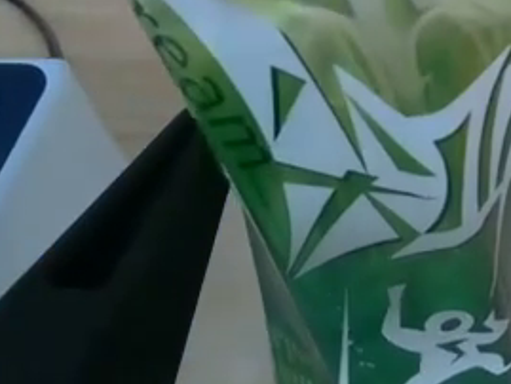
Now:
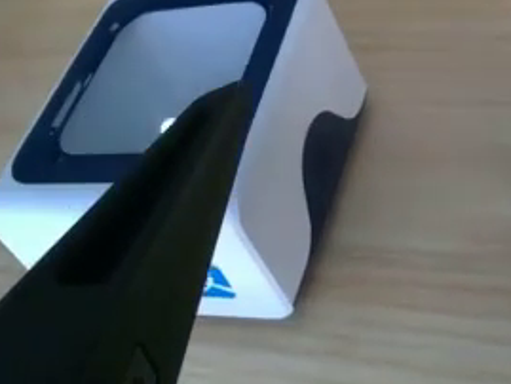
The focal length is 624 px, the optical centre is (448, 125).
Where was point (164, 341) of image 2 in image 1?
on the gripper
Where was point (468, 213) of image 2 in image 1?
[260, 376]
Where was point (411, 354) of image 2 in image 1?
out of view
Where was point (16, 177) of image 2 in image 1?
out of view
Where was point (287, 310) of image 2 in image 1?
out of view
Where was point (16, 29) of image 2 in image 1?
out of view
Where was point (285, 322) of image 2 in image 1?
out of view
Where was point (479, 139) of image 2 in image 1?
hidden
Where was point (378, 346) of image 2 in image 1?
out of view
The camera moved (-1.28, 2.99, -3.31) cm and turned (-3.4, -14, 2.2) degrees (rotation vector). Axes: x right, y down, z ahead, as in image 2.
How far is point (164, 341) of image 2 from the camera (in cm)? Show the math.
Match in image 1: it moves with the camera, so can't triangulate
Depth ≈ 8.1 cm
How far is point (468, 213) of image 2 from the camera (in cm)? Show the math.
Match in image 1: (260, 376)
Lens distortion: small
Without the rotation = (260, 376) rotated by (3.4, 14, -2.2) degrees = (428, 329)
Disparity in y = 329 - 213 = 116 px
Pixels from centre = 329 - 125 = 204 px
Depth = (focal length · move down - pixels from centre · move ahead) / disparity = (624 · 2.99 - 204 · (-3.31)) / 116 = (1865.76 - (-675.24)) / 116 = 2541 / 116 = 21.9 cm
